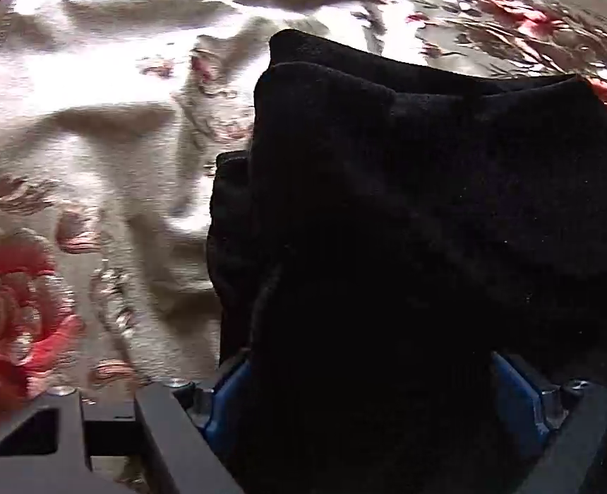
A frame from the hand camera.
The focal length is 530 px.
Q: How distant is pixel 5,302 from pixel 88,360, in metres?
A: Straight line: 0.040 m.
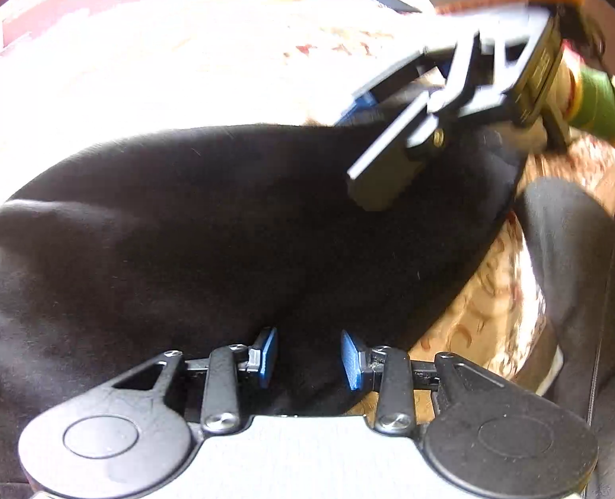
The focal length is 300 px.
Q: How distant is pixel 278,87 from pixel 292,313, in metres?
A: Straight line: 0.267 m.
